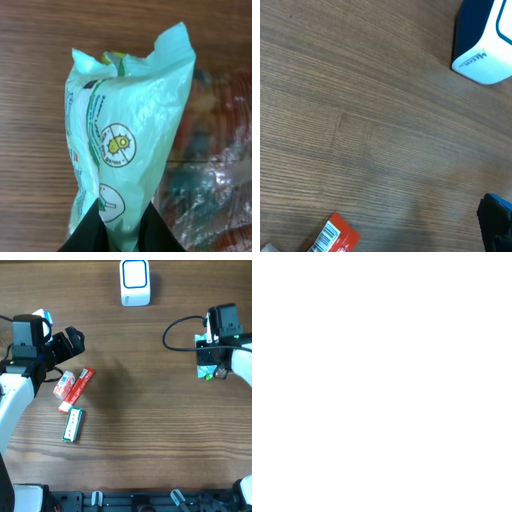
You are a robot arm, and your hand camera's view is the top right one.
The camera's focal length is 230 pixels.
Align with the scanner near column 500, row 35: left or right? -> Right for the scanner near column 500, row 35.
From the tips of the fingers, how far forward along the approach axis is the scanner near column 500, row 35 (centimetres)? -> 21.3 cm more.
